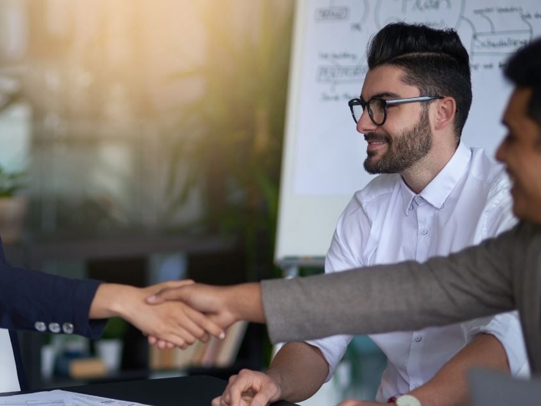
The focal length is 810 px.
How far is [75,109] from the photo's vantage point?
4412 mm

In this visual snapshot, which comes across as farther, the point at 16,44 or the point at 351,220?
the point at 16,44

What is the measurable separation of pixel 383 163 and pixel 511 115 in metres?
0.90

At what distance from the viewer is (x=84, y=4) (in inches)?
174

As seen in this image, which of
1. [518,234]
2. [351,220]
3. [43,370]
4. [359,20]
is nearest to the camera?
[518,234]

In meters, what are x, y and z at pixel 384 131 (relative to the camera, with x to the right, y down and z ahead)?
(0.30, -0.19, 2.16)

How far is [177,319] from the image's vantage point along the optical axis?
1646 mm

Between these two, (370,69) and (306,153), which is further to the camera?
(306,153)

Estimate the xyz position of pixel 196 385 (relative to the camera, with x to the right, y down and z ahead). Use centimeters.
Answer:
(-16, 38, 170)

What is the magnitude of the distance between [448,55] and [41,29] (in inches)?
110

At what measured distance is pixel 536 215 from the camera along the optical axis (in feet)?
4.10

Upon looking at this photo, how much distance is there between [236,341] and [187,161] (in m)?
1.06

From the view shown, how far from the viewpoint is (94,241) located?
4209 millimetres

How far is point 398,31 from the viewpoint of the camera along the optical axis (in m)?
2.20

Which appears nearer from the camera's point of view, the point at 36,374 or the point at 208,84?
the point at 36,374

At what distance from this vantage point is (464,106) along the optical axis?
7.28ft

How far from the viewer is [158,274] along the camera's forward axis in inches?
174

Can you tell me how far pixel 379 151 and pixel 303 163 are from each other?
4.12 ft

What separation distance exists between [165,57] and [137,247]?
1.14 meters

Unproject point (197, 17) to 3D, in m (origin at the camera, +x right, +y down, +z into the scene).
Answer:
(-0.42, -1.07, 4.67)

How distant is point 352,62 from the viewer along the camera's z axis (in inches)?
133

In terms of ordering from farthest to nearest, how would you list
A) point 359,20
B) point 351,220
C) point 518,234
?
point 359,20 > point 351,220 > point 518,234

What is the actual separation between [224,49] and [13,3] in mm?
1178
